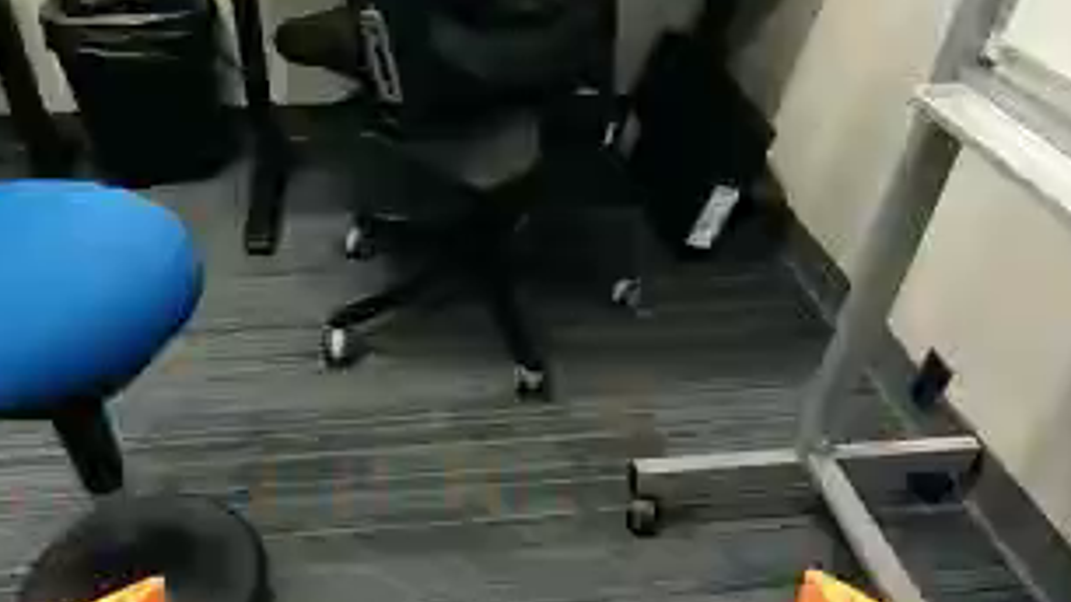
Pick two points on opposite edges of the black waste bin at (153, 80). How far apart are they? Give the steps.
Real span: about 33.4 cm
Edges: (74, 93), (219, 71)
Span in the image = sqrt((219 - 74)^2 + (93 - 71)^2) = 147 px
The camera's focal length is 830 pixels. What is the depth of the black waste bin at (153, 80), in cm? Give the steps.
Distance = focal length * real span / span in the image = 830 * 33.4 / 147 = 188.6 cm
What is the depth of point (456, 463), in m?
1.39
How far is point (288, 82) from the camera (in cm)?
217.5
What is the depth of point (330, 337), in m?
1.57
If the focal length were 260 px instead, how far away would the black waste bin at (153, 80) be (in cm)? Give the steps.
Distance = focal length * real span / span in the image = 260 * 33.4 / 147 = 59.1 cm
